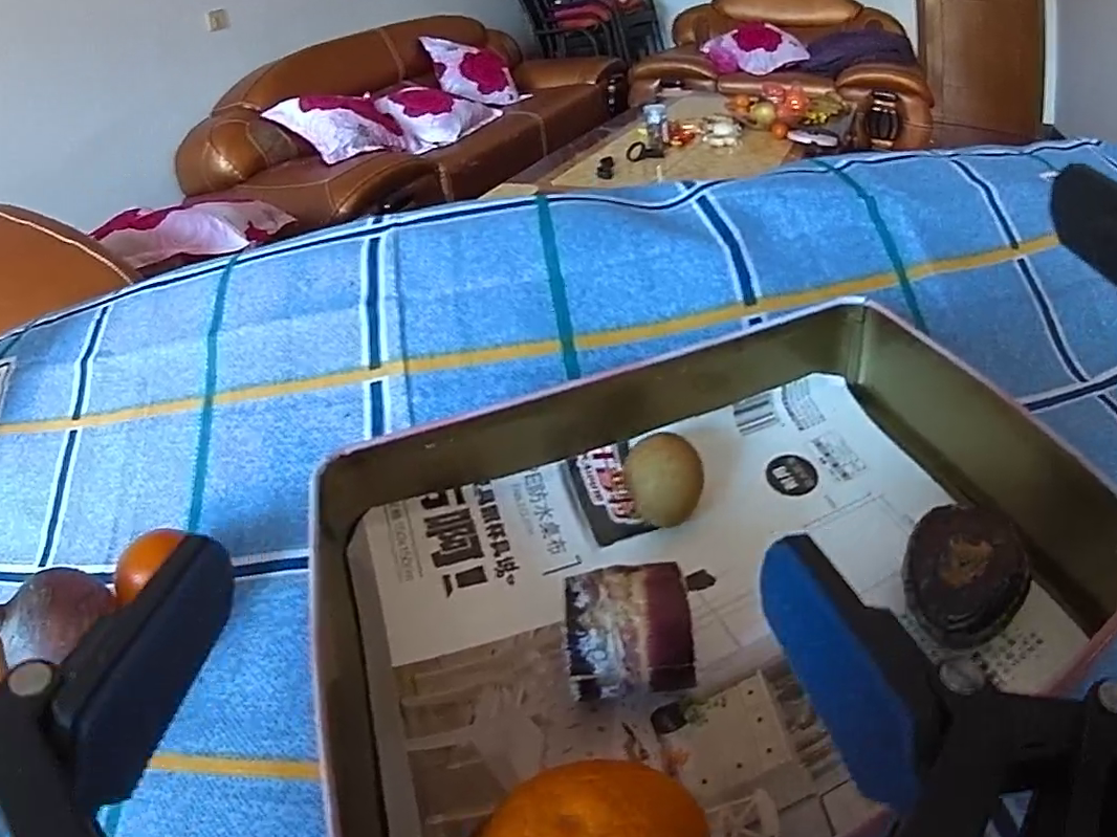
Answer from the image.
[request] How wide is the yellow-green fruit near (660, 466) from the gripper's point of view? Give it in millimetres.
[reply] About 23 millimetres, judging by the image.
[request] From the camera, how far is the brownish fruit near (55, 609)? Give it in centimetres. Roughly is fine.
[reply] Close to 15 centimetres.
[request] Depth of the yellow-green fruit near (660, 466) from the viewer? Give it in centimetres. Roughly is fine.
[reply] About 19 centimetres from the camera.
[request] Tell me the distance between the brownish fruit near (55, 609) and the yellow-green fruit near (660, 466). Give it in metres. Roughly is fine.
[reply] About 0.19 metres.
